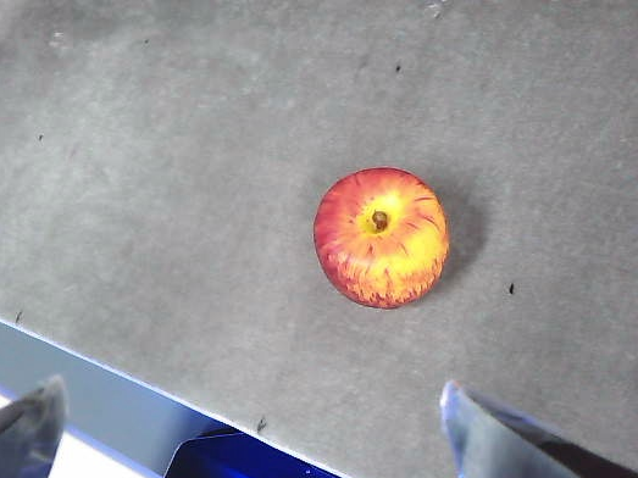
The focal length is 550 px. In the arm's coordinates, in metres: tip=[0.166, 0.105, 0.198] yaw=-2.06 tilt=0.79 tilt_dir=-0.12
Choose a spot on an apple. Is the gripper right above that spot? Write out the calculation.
Apple: at (379, 222)
Where the gripper would land: (376, 455)
Error right in the picture ≈ 0.019 m
Error up in the picture ≈ 0.110 m
Picture right, in the arm's axes = (cos(yaw), sin(yaw)) = (cos(-2.06), sin(-2.06)) = (-0.470, -0.883)
Picture up, in the arm's axes = (-sin(yaw), cos(yaw)) = (0.883, -0.470)
Move = error right × picture right + error up × picture up = 0.019 × (-0.470, -0.883) + 0.110 × (0.883, -0.470) = (0.088, -0.068) m
Target = tip + move = (0.166, 0.105) + (0.088, -0.068) = (0.254, 0.037) m
Distance to move = √(0.088² + (-0.068)²) = 0.111 m
Lined up (within 0.02 m)? 0.111 ≥ 0.02, so no
